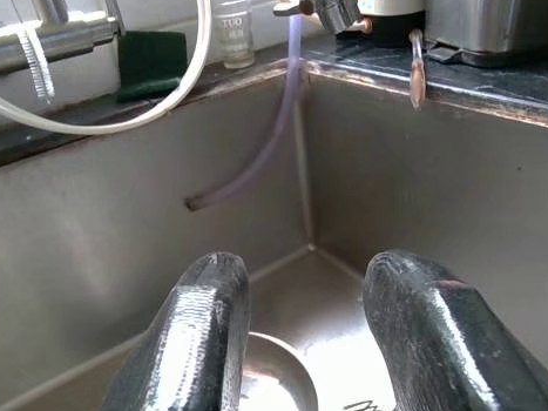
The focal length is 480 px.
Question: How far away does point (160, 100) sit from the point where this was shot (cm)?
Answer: The depth is 42.2 centimeters.

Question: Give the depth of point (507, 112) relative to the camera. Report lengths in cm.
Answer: About 31.6 centimeters.

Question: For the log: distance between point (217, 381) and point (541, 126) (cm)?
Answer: Around 30.5 centimeters.

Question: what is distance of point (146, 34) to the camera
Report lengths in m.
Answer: Approximately 0.447 meters.

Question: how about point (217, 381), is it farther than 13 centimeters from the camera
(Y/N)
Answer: N.

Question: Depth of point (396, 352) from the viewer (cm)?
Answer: That's 8.3 centimeters.

